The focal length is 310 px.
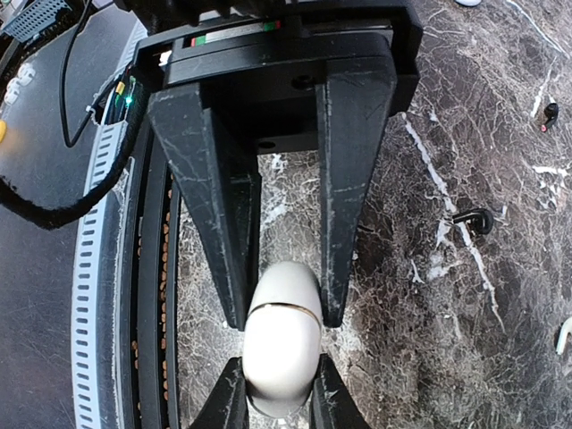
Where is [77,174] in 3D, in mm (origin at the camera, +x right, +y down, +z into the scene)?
(-228, -46, 297)

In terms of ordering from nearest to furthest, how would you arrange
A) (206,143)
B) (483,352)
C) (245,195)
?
(206,143), (245,195), (483,352)

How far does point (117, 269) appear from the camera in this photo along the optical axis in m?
0.246

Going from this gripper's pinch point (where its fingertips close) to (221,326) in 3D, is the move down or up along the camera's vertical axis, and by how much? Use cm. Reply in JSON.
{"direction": "down", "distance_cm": 2.9}

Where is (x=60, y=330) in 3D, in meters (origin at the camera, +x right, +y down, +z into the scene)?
(-0.221, 0.117, 0.242)

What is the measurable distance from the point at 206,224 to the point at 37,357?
32.7 centimetres

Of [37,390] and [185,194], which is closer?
[185,194]

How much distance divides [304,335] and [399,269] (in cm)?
14.1

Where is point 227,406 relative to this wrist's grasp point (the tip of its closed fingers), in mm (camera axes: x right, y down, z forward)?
(-13, -5, -29)

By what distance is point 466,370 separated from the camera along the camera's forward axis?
16.1 centimetres

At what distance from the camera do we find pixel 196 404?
0.197 meters

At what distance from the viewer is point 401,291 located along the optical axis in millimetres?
190

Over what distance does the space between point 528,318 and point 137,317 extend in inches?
12.19

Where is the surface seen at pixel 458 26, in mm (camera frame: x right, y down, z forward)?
(192, -200, 242)

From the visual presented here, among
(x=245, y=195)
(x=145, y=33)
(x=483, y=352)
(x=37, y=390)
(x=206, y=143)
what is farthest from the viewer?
(x=145, y=33)

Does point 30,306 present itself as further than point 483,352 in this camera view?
Yes

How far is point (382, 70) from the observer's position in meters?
0.073

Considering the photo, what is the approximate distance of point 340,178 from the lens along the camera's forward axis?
79 millimetres

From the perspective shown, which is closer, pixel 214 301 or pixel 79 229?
pixel 214 301

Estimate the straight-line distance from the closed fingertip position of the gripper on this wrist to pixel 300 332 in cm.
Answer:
2.9

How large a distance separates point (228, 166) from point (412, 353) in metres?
0.170

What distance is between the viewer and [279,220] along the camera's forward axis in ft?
0.742

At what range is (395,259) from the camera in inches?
7.78

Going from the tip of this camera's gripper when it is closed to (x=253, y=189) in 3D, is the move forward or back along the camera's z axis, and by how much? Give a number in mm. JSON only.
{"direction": "forward", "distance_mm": 29}

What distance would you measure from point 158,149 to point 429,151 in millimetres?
242

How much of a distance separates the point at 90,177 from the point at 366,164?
311 mm

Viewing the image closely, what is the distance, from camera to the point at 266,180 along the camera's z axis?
9.38 inches
